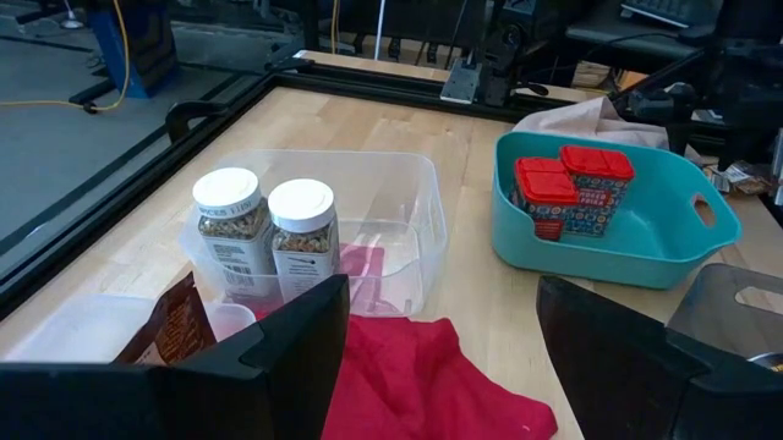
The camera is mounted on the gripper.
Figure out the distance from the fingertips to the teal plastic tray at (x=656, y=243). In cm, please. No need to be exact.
about 41 cm
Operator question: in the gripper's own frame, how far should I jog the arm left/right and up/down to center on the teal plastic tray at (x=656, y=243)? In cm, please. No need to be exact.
27 cm right and 11 cm down
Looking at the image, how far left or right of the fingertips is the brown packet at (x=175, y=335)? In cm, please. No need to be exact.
13 cm left
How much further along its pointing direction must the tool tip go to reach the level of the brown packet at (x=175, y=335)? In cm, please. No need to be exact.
about 8 cm
